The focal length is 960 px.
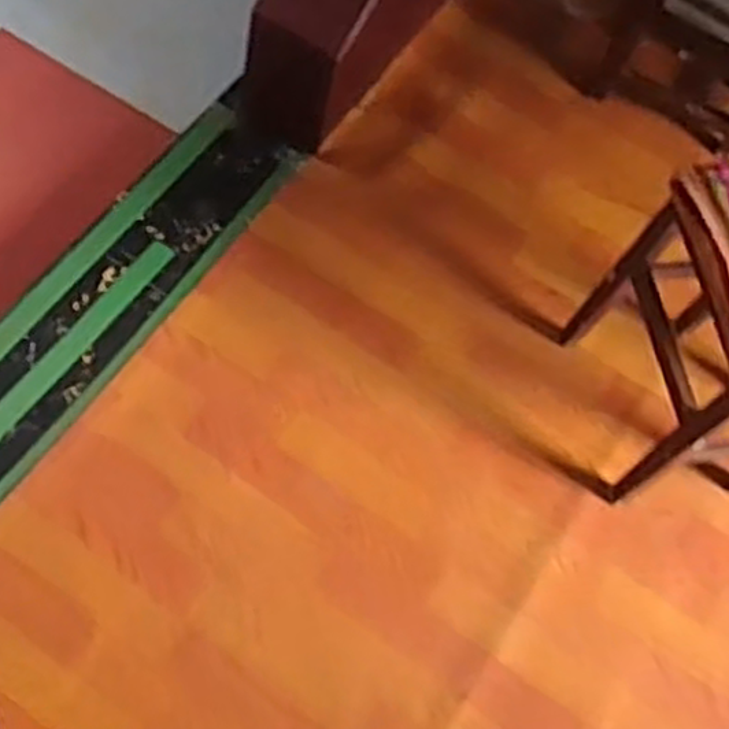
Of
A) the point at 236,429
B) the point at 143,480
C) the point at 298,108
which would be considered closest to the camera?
the point at 143,480

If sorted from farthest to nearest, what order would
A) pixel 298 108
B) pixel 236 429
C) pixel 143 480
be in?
pixel 298 108 → pixel 236 429 → pixel 143 480

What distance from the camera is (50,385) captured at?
163.9cm

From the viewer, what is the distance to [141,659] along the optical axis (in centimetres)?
146.7

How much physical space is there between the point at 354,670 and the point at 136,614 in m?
0.353

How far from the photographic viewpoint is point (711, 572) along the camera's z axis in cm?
175.9

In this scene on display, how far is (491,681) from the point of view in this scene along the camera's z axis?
1558mm

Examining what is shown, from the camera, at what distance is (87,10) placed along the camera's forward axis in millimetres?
2143

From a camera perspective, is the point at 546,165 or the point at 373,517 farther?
the point at 546,165

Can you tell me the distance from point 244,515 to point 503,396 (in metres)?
0.543

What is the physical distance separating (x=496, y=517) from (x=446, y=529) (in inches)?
3.38

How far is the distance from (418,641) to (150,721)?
0.439 meters

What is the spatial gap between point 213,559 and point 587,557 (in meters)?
0.627

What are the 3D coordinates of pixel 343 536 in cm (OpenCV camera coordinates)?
(-4.2, 29.3, 164.5)

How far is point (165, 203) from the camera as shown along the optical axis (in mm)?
1834

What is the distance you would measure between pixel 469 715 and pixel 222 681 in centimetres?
38.4

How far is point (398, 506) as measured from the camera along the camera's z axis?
165.8 centimetres

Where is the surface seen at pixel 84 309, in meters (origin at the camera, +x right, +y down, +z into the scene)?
(-0.516, -0.102, 1.717)

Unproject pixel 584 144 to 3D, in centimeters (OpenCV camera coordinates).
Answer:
(41.5, -42.9, 204.1)

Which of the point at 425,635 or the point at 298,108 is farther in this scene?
the point at 298,108

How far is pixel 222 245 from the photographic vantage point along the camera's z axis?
1.856 meters

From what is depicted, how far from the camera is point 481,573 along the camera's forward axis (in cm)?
164.2

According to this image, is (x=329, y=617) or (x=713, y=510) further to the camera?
(x=713, y=510)
